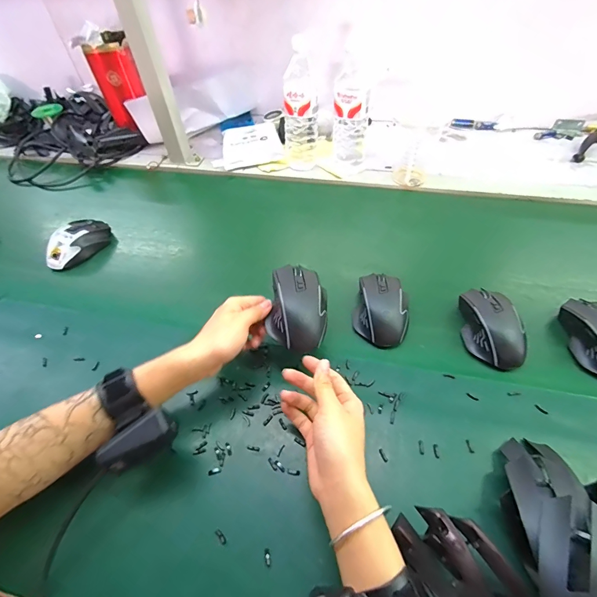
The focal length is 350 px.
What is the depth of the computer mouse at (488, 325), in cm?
45.3
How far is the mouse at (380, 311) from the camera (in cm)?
47.9
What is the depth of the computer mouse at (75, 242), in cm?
60.1
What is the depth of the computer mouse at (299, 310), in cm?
42.1
